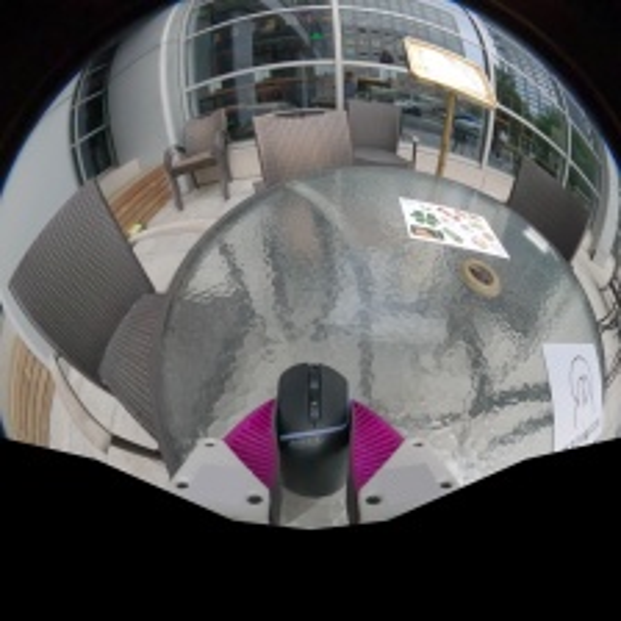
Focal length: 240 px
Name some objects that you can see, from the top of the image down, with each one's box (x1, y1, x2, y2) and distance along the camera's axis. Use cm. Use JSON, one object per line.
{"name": "brown wicker chair", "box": [347, 100, 419, 169], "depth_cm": 174.5}
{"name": "brown wicker chair", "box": [164, 108, 230, 211], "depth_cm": 193.4}
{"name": "brown wicker chair", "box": [252, 108, 352, 189], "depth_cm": 98.4}
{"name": "wooden bench", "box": [108, 166, 172, 230], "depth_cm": 199.8}
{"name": "sticker sheet", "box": [399, 197, 510, 258], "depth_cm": 39.7}
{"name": "tape roll", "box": [460, 261, 502, 297], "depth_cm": 29.8}

